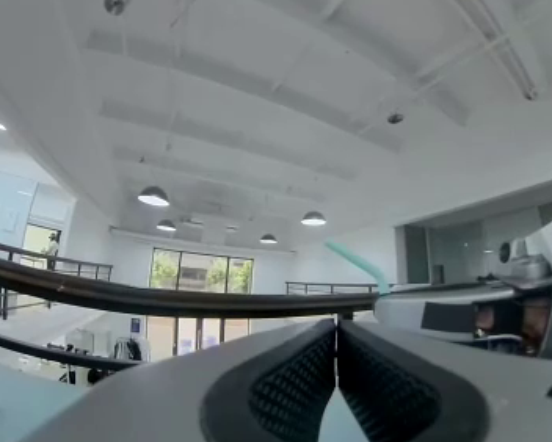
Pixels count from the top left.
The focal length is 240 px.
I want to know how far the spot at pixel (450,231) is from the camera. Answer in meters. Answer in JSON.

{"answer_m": 4.886}

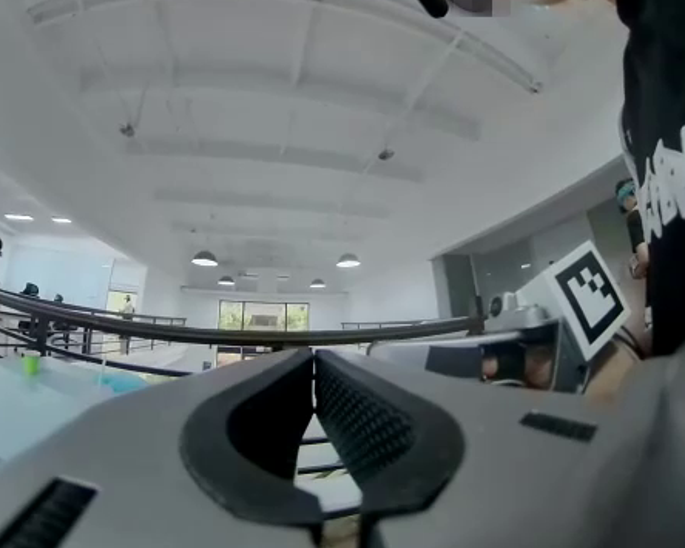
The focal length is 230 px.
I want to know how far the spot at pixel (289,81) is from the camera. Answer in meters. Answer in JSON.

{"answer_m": 2.163}

